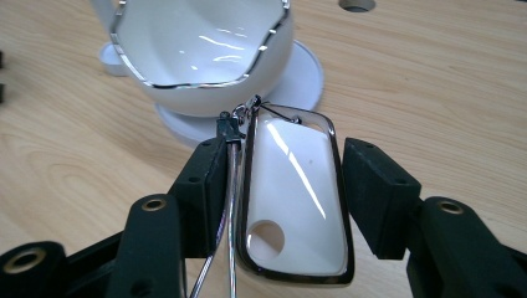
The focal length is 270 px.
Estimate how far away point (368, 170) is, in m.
0.082
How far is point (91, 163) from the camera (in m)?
0.236
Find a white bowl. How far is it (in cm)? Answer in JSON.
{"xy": [204, 49], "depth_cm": 26.1}
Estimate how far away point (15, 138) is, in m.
0.259
